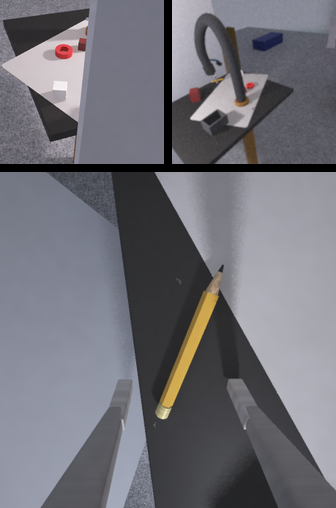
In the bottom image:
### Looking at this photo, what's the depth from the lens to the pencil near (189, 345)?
roughly 11.8 cm

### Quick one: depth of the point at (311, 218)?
roughly 10.1 cm

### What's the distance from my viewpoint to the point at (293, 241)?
roughly 10.5 cm

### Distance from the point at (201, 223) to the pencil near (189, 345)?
roughly 7.1 cm

